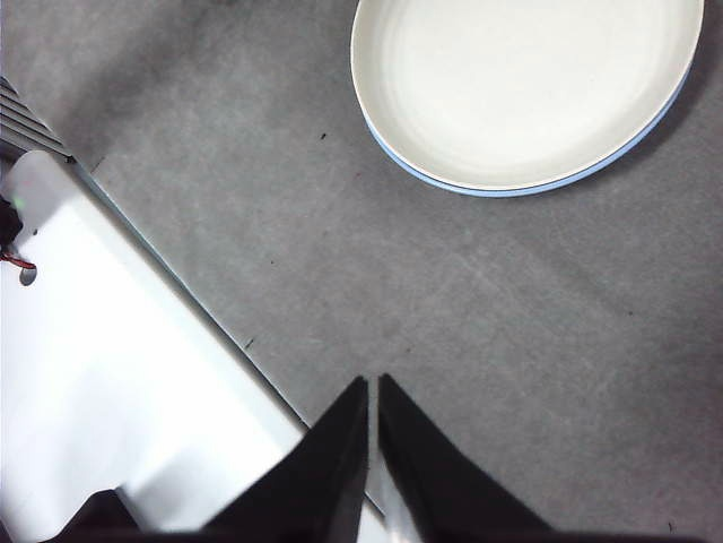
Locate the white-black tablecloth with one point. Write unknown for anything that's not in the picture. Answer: unknown
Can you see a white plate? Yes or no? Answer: Yes
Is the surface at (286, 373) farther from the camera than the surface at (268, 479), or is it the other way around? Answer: The surface at (286, 373)
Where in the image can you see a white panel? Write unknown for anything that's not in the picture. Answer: (125, 375)
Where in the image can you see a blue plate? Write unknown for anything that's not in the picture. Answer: (531, 189)
